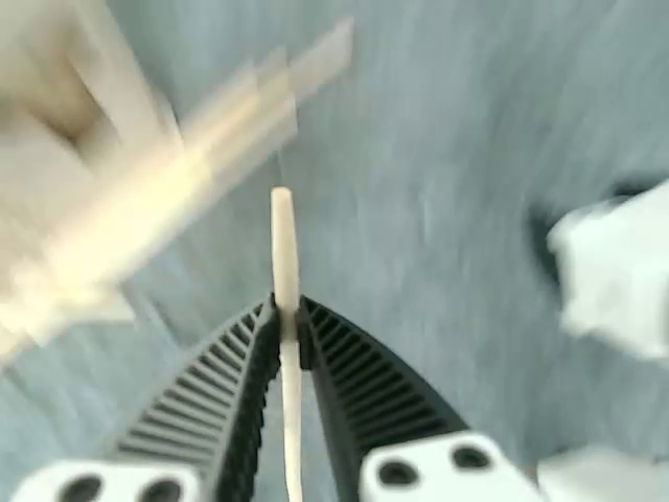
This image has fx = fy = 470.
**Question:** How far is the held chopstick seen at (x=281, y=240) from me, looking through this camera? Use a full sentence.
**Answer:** As far as I can tell, the held chopstick seen at (x=281, y=240) is 0.124 meters from the camera.

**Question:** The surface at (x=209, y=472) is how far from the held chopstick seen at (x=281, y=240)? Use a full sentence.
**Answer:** The actual distance between the held chopstick seen at (x=281, y=240) and the surface at (x=209, y=472) is close to 0.062 meters.

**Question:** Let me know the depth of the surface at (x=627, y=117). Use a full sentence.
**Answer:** The estimated depth of the surface at (x=627, y=117) from the camera is 0.268 meters.

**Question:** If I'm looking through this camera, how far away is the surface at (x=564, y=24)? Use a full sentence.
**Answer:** The range from the camera to the surface at (x=564, y=24) is 0.263 meters.

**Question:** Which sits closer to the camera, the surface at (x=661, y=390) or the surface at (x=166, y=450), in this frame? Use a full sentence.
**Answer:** Measured from the camera, the closer of the surface at (x=661, y=390) and the surface at (x=166, y=450) is the surface at (x=166, y=450).

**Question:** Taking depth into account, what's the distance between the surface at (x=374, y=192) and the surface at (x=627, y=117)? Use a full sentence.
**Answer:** Measured point to point, the surface at (x=374, y=192) and the surface at (x=627, y=117) are 0.150 meters apart.

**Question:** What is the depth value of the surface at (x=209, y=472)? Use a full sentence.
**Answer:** The distance between the camera and the surface at (x=209, y=472) comes out to 0.076 meters.

